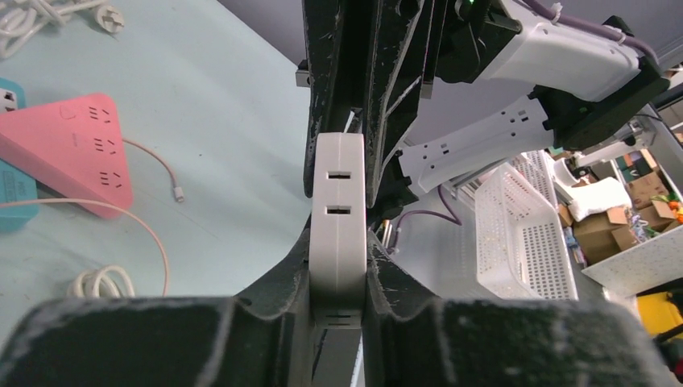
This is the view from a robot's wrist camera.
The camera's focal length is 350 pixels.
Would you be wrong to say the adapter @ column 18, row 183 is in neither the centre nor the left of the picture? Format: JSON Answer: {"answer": "yes"}
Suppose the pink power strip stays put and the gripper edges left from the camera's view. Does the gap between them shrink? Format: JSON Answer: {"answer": "yes"}
